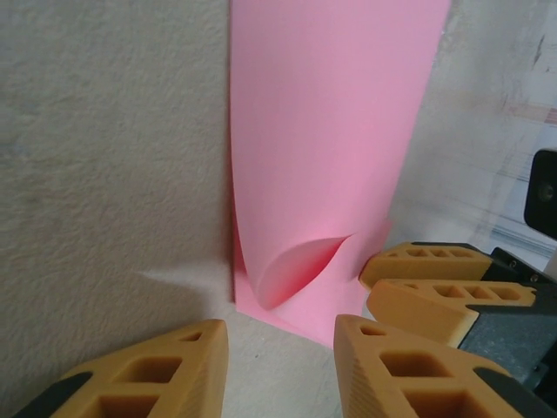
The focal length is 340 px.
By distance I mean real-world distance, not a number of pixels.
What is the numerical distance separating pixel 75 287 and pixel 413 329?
123mm

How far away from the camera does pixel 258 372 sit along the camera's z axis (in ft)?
0.435

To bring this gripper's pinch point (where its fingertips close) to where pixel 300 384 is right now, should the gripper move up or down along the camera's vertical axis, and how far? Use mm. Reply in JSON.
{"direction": "down", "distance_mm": 57}

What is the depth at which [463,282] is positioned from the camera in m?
0.146

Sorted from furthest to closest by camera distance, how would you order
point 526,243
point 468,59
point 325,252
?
point 526,243 > point 468,59 > point 325,252

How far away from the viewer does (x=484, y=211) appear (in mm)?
428

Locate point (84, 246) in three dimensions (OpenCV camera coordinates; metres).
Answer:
(-0.035, 0.007, 0.062)

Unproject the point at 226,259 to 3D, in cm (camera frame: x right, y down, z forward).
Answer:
(-1.3, 1.4, 9.3)

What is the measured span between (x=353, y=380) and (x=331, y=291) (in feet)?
0.267

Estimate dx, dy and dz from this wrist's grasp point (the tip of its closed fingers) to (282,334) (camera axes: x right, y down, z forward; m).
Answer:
(0.002, 0.017, 0.042)

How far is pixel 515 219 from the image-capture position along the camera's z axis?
607mm

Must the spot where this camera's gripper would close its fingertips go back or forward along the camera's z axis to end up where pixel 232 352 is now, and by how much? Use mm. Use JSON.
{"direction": "forward", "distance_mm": 19}

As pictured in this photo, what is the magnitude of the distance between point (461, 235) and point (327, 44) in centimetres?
34.3

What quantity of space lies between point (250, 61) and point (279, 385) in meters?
0.138

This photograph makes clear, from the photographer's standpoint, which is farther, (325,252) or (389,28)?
(325,252)

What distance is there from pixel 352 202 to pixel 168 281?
81 millimetres

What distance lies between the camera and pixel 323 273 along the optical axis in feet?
0.455

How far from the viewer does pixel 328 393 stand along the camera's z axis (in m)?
0.218

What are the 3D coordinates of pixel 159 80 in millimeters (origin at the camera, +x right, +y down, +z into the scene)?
(-21, -23, 61)

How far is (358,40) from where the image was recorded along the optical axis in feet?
0.325

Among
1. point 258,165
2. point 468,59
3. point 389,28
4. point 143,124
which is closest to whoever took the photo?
point 143,124

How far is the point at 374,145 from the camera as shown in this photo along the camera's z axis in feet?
0.436

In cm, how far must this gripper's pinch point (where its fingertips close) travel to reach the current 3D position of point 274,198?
3.7

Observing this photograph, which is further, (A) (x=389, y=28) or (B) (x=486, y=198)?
(B) (x=486, y=198)

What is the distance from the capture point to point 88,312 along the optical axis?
0.221 feet

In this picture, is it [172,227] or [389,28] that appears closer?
[172,227]

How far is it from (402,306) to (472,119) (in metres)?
0.151
